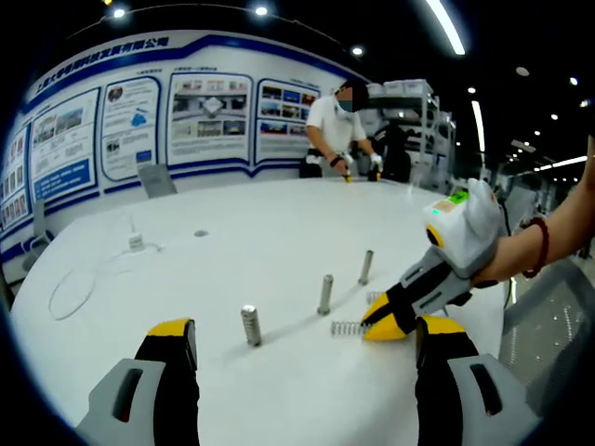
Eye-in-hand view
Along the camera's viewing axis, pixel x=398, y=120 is 3.084 m out.
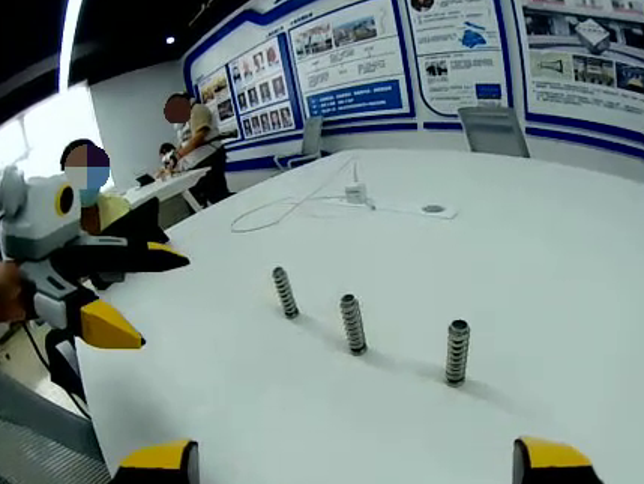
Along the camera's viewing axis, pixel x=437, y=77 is 1.943 m out.
